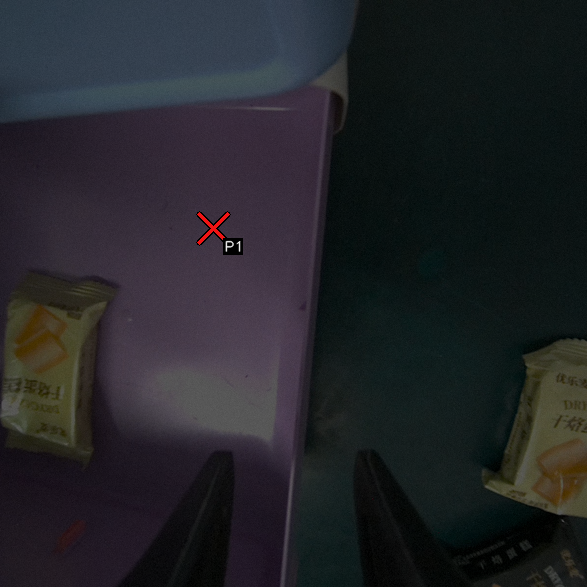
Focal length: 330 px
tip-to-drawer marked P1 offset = Left 3.7 centimeters, then up 4.0 centimeters, then forward 10.0 centimeters.
